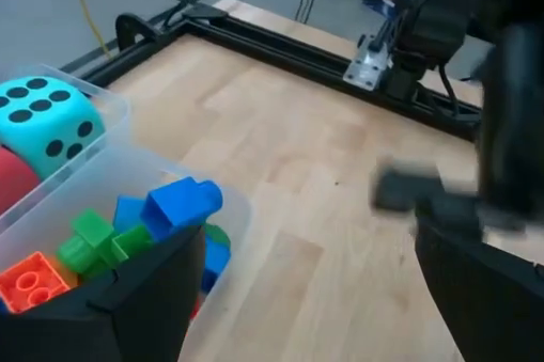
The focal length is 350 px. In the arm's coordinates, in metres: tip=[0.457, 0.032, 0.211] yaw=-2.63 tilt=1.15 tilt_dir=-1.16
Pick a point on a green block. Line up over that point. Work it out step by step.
Green block: pixel (131, 242)
Where the gripper would land: below the picture
Offset right in the picture ≈ -0.089 m
Offset up in the picture ≈ 0.080 m
Picture right, in the arm's axes = (cos(yaw), sin(yaw)) = (cos(-2.63), sin(-2.63)) = (-0.872, -0.490)
Picture up, in the arm's axes = (-sin(yaw), cos(yaw)) = (0.490, -0.872)
Move = offset right · picture right + offset up · picture up = -0.089 · (-0.872, -0.490) + 0.080 · (0.490, -0.872) = (0.117, -0.026) m
Goal = tip + move = (0.457, 0.032) + (0.117, -0.026) = (0.574, 0.006) m
Length of the move = √(0.117² + (-0.026)²) = 0.120 m
Lined up before moving (within 0.02 m)? 0.120 ≥ 0.02, so no
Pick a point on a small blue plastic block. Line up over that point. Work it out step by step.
Small blue plastic block: pixel (182, 203)
Where the gripper would land: below the picture
Offset right in the picture ≈ -0.056 m
Offset up in the picture ≈ 0.093 m
Picture right, in the arm's axes = (cos(yaw), sin(yaw)) = (cos(-2.63), sin(-2.63)) = (-0.872, -0.490)
Picture up, in the arm's axes = (-sin(yaw), cos(yaw)) = (0.490, -0.872)
Move = offset right · picture right + offset up · picture up = -0.056 · (-0.872, -0.490) + 0.093 · (0.490, -0.872) = (0.094, -0.054) m
Goal = tip + move = (0.457, 0.032) + (0.094, -0.054) = (0.551, -0.022) m
Length of the move = √(0.094² + (-0.054)²) = 0.108 m
Lined up before moving (within 0.02 m)? 0.108 ≥ 0.02, so no
